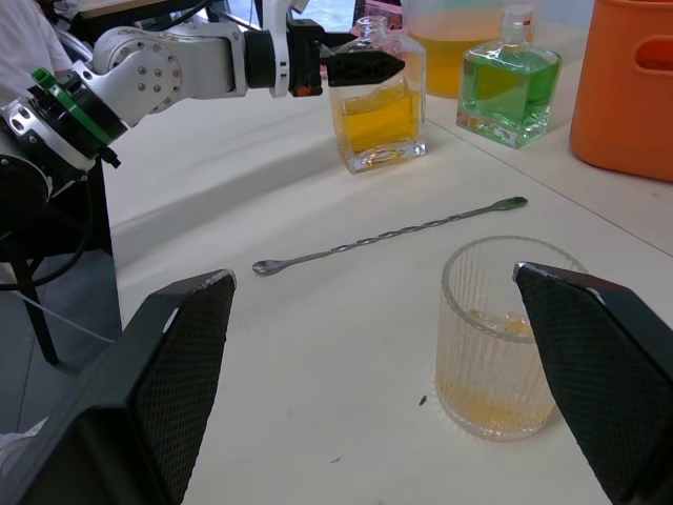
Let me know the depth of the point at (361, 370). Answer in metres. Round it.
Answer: Roughly 0.27 m from the viewpoint.
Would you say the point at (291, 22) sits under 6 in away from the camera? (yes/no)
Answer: no
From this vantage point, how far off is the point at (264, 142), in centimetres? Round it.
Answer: Roughly 52 cm from the viewpoint.
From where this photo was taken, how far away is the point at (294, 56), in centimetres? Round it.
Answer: Looks like 36 cm.
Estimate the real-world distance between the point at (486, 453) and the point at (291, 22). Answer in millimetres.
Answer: approx 358 mm
